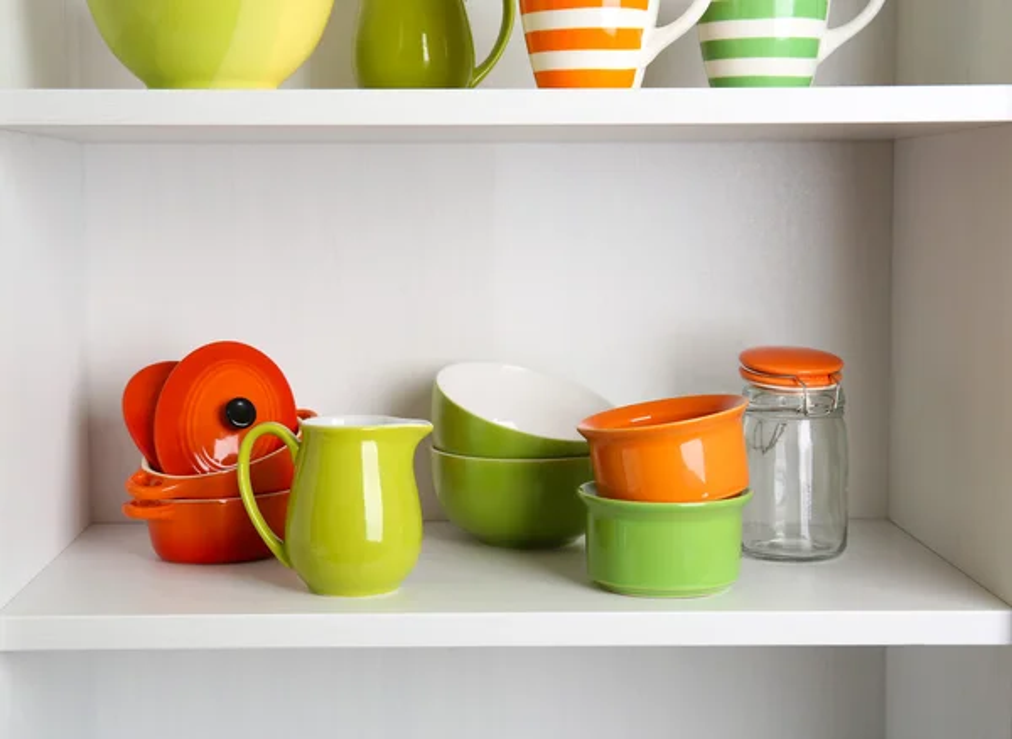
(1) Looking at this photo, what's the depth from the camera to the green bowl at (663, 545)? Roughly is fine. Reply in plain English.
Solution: About 1.4 metres from the camera.
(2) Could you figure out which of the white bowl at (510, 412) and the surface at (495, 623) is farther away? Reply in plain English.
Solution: My answer is the white bowl at (510, 412).
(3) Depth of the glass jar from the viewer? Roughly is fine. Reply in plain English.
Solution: The camera is 1.5 metres from the glass jar.
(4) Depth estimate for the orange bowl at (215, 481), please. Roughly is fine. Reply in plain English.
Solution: Around 1.4 metres.
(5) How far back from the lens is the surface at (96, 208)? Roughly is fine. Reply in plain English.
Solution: I'd say 1.6 metres.
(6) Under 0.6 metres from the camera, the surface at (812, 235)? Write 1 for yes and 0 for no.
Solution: 0
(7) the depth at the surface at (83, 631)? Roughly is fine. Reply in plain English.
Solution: Roughly 1.3 metres.
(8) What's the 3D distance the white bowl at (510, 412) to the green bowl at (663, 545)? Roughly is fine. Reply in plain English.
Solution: Roughly 0.2 metres.
